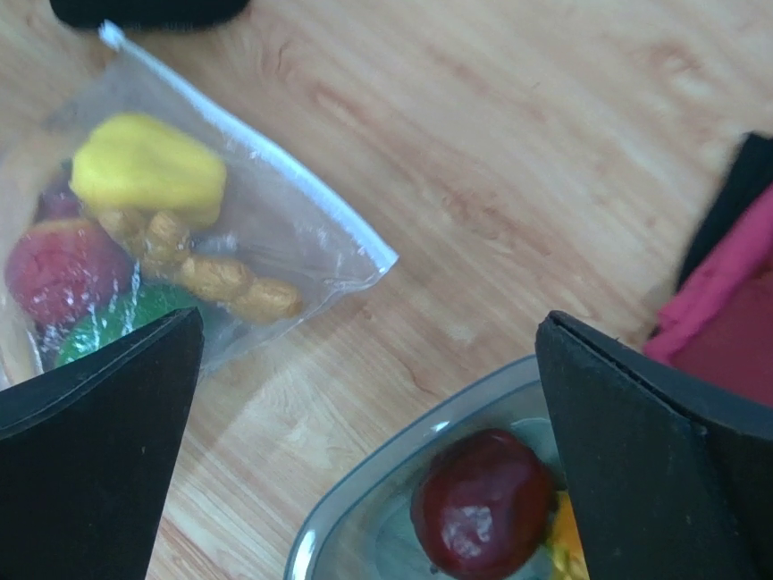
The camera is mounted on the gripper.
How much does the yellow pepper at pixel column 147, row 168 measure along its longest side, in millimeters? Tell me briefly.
The maximum extent of the yellow pepper at pixel column 147, row 168 is roughly 92 millimeters.
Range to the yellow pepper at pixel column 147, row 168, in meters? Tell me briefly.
The yellow pepper at pixel column 147, row 168 is at a depth of 0.355 meters.
